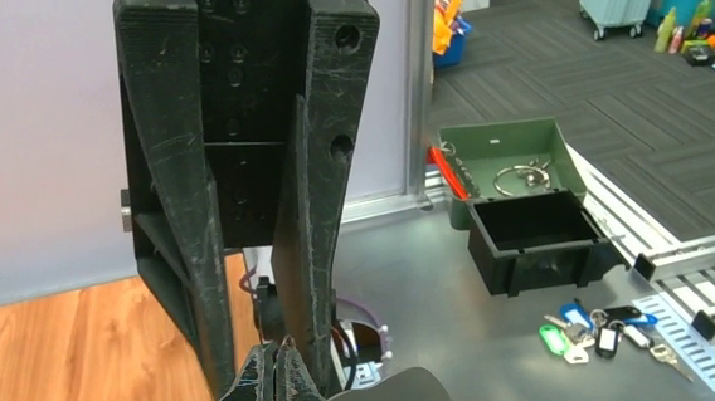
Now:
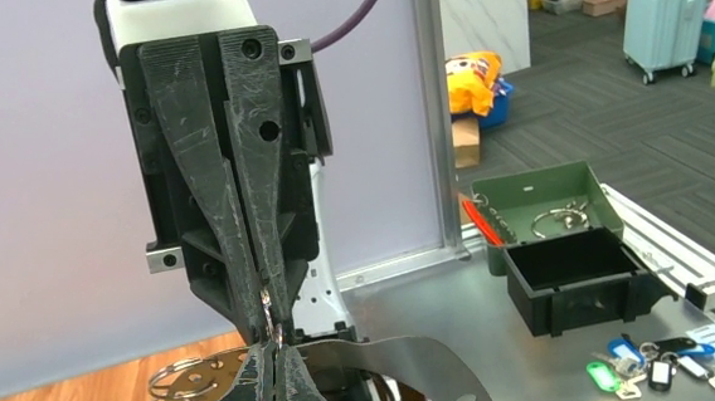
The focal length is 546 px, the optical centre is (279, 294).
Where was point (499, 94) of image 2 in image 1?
[456, 33]
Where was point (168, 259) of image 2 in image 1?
moved
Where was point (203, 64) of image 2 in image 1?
moved
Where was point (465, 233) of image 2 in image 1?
[428, 181]
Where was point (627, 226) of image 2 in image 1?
[587, 191]
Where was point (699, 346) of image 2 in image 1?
[643, 316]
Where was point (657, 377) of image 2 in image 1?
[604, 344]
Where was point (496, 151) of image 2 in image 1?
[447, 93]
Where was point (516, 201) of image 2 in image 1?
[481, 153]
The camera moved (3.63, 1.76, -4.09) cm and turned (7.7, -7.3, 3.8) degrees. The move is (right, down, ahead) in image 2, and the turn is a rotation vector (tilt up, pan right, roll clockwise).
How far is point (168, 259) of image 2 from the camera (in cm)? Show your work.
Same point in image 1: it moved, so can't triangulate
Depth ≈ 24.9 cm
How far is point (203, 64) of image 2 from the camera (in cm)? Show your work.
Same point in image 1: it moved, so can't triangulate
Depth ≈ 20.6 cm
